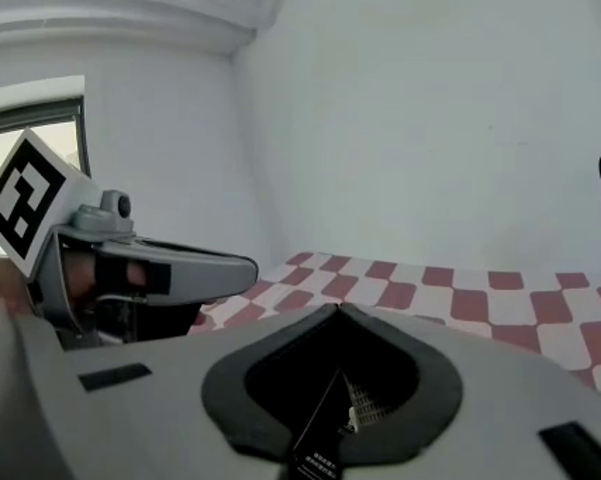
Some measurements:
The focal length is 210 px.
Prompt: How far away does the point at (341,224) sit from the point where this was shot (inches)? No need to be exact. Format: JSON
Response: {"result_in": 49}

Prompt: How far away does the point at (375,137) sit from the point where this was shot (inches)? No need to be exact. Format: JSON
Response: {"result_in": 35}

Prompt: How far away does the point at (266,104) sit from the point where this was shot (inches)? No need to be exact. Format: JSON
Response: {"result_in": 49}

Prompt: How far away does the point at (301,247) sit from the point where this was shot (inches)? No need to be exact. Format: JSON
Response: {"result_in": 61}

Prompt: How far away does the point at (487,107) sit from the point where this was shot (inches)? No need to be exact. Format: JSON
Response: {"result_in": 21}

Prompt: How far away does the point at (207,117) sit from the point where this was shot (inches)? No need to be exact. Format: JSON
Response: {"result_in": 50}

